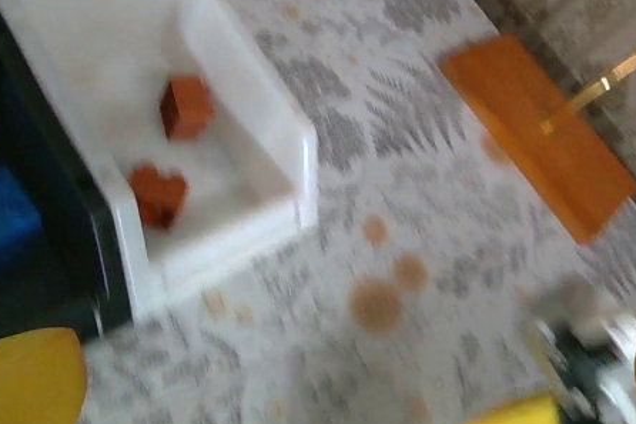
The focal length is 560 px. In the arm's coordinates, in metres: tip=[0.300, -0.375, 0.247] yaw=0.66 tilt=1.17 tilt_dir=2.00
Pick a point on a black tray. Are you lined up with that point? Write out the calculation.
Black tray: at (59, 233)
Spot straight below the gripper: below the picture
Gap right in the picture: about -0.061 m
Gap up in the picture: about 0.104 m
Picture right, in the arm's axes = (cos(yaw), sin(yaw)) = (cos(0.66), sin(0.66)) = (0.790, 0.613)
Picture up, in the arm's axes = (-sin(yaw), cos(yaw)) = (-0.613, 0.790)
Move = gap right * picture right + gap up * picture up = -0.061 * (0.790, 0.613) + 0.104 * (-0.613, 0.790) = (-0.112, 0.045) m
Goal = tip + move = (0.300, -0.375) + (-0.112, 0.045) = (0.188, -0.330) m
Length of the move = sqrt((-0.112)^2 + 0.045^2) = 0.121 m
Lined up (within 0.02 m)? 0.121 >= 0.02, so no
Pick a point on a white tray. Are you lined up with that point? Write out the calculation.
White tray: at (294, 147)
Spot straight below the gripper: below the picture
Gap right in the picture: about 0.045 m
Gap up in the picture: about 0.167 m
Picture right, in the arm's axes = (cos(yaw), sin(yaw)) = (cos(0.66), sin(0.66)) = (0.790, 0.613)
Picture up, in the arm's axes = (-sin(yaw), cos(yaw)) = (-0.613, 0.790)
Move = gap right * picture right + gap up * picture up = 0.045 * (0.790, 0.613) + 0.167 * (-0.613, 0.790) = (-0.067, 0.160) m
Goal = tip + move = (0.300, -0.375) + (-0.067, 0.160) = (0.233, -0.215) m
Length of the move = sqrt((-0.067)^2 + 0.160^2) = 0.173 m
Lined up (within 0.02 m)? 0.173 >= 0.02, so no
